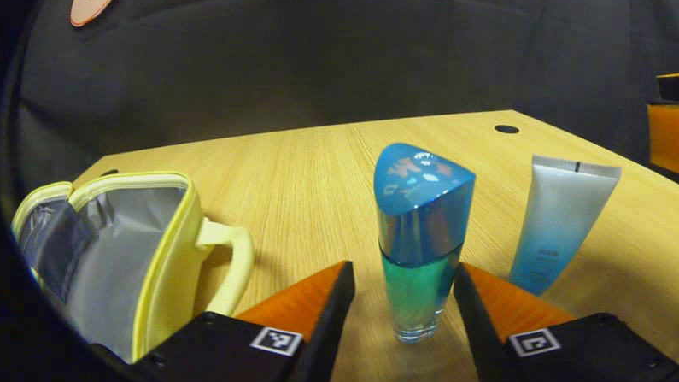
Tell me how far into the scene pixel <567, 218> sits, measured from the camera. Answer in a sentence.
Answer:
That's 117 mm.
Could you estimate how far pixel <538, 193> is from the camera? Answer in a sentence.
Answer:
Its depth is about 125 mm.
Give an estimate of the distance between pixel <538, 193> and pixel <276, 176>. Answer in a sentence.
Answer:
My estimate is 362 mm.
